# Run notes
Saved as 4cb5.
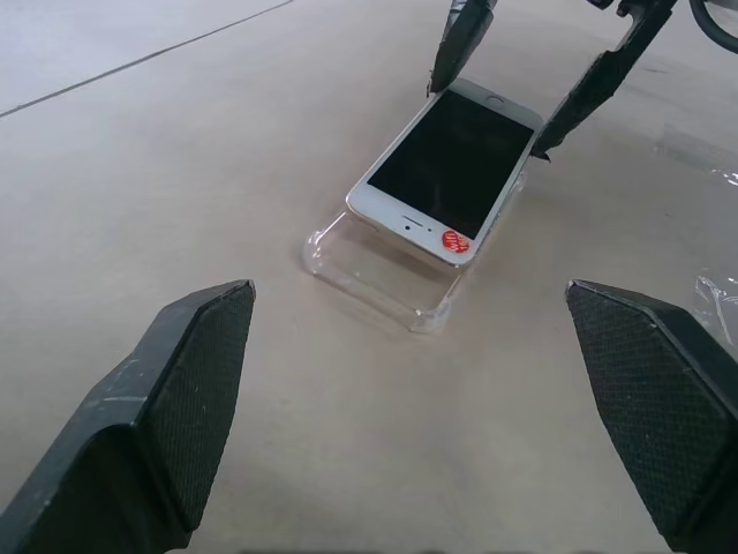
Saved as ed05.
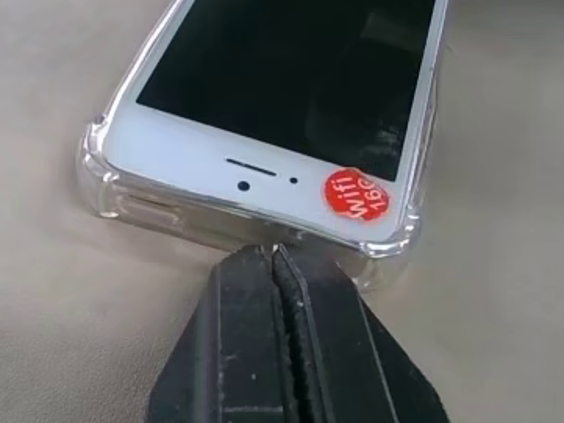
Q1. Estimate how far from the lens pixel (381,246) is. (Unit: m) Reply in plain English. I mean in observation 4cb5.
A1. Roughly 0.185 m.

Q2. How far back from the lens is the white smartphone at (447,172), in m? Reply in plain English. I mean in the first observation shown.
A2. Close to 0.197 m.

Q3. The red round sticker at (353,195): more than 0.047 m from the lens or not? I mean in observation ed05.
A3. Yep

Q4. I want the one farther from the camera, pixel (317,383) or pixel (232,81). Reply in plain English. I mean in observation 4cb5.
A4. The more distant is pixel (232,81).

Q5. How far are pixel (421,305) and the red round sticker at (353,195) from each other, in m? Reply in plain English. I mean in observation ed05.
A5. Best guess: 0.023 m.

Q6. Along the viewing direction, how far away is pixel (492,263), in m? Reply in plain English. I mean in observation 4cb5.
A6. Roughly 0.189 m from the viewpoint.

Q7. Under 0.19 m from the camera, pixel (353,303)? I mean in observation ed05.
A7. Yep

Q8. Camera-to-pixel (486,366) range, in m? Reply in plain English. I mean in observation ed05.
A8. 0.104 m, roughly.

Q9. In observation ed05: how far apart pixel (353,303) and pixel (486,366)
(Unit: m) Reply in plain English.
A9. approx 0.040 m

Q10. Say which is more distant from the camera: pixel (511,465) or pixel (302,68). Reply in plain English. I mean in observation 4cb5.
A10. That would be pixel (302,68).

